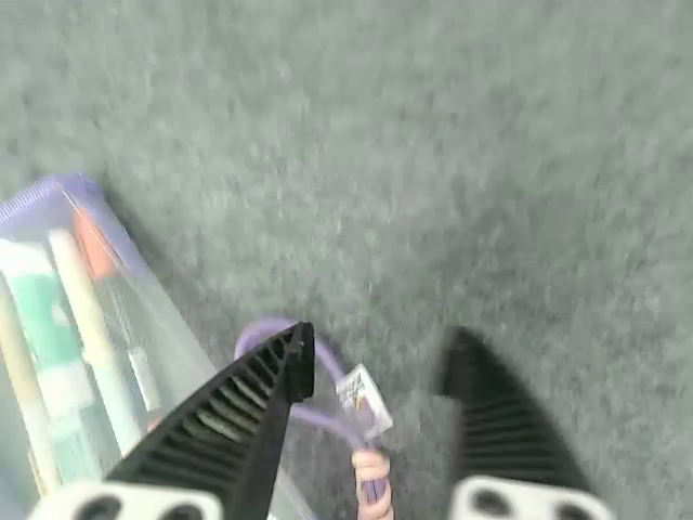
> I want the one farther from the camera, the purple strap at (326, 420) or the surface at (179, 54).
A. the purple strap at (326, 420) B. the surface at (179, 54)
B
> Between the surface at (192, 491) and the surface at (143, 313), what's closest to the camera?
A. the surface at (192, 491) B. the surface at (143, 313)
A
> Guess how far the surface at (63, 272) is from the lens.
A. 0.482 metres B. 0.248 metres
B
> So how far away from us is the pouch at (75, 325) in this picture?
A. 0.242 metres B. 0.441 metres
A
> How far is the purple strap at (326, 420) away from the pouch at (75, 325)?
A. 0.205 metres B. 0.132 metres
B
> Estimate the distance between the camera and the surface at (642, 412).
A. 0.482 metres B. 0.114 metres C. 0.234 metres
C
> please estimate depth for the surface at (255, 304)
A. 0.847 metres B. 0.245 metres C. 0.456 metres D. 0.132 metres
B
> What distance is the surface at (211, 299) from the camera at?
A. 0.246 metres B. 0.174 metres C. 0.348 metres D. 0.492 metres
A
